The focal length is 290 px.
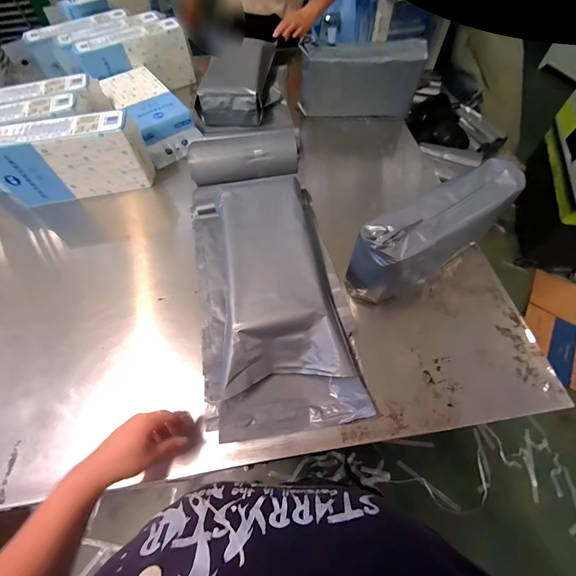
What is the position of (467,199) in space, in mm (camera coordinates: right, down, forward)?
(320, -159, 524)

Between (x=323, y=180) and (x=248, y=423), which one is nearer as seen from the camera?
(x=248, y=423)

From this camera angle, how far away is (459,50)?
157.3 cm

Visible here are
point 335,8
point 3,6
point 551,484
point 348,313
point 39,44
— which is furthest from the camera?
point 335,8

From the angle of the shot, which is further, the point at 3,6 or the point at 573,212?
the point at 3,6

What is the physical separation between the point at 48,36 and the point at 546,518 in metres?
2.514

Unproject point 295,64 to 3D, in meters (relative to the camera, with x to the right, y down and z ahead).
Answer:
(0.029, -0.914, 1.200)

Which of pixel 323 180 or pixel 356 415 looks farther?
pixel 323 180

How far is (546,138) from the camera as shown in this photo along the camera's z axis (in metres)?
1.656

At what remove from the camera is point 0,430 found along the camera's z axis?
0.509 meters

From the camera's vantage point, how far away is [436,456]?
127.3 cm

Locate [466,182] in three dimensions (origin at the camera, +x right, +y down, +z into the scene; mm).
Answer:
(328, -194, 540)

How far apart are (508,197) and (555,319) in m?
1.655

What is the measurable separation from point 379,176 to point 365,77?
0.927 ft

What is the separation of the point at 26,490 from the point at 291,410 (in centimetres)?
43.0

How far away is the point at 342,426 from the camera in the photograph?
0.492 meters

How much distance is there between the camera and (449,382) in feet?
1.729

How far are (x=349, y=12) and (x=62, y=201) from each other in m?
2.195

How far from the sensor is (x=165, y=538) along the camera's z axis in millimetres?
218

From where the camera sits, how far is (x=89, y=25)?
0.972 meters

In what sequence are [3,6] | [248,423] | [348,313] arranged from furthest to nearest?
[3,6], [348,313], [248,423]

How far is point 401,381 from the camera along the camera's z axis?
0.531 metres

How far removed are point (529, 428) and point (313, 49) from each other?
174.8 cm
